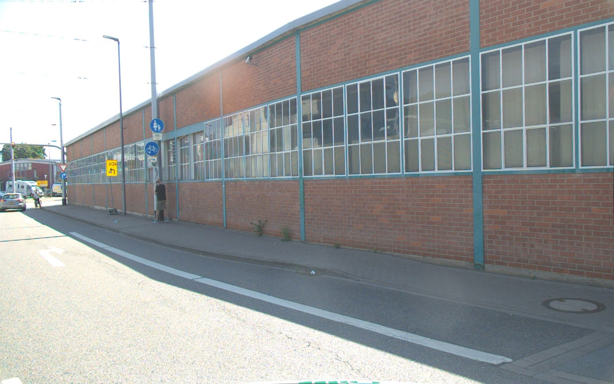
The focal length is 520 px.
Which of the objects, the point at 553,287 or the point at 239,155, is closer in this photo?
the point at 553,287

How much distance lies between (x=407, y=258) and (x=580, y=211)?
135 inches

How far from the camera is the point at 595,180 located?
298 inches

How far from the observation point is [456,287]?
26.3 feet

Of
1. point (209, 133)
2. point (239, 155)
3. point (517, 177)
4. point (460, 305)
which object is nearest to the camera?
point (460, 305)

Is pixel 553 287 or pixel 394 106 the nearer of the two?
pixel 553 287

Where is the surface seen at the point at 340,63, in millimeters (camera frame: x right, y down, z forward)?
(635, -2712, 11732)

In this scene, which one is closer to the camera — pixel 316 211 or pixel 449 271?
pixel 449 271

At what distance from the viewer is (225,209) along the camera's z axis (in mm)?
17137

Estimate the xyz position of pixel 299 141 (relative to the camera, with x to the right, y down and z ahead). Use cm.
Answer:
(-32, -113, 1296)

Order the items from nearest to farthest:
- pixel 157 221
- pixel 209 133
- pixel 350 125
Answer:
pixel 350 125 < pixel 209 133 < pixel 157 221

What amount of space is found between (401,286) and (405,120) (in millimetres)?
3424

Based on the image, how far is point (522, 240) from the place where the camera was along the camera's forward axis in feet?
27.7

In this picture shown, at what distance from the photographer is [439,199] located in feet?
31.8

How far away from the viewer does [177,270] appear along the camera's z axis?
1041 centimetres

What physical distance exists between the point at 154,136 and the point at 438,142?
15475mm

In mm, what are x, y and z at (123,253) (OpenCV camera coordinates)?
(-4924, 1599, 13462)

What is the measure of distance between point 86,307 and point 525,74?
7542 mm

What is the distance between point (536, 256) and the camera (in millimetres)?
8230

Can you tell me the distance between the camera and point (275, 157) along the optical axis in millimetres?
14305

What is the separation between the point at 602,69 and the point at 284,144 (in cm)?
785

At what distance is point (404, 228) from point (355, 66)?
356cm

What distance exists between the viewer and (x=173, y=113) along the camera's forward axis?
71.1ft
